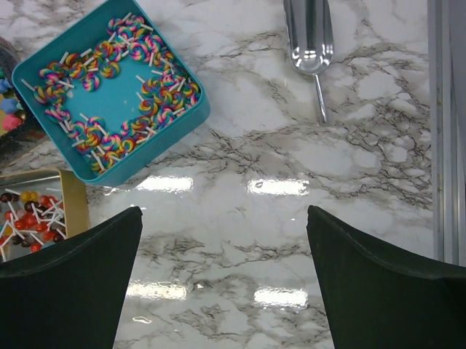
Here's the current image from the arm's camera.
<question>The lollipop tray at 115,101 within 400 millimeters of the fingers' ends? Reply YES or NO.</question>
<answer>YES</answer>
